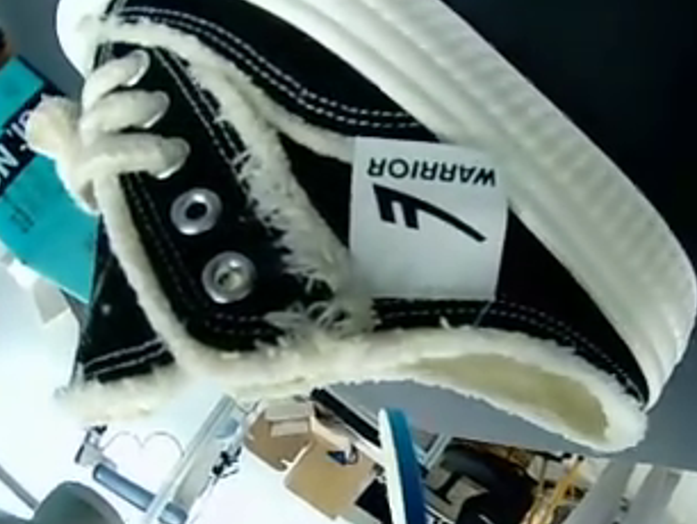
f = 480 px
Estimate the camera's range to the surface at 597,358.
~4.1in
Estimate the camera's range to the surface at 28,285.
~111.7in
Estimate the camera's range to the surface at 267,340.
~3.5in
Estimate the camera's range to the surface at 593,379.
~4.1in
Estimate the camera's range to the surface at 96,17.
~4.5in
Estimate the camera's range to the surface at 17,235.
~15.0in
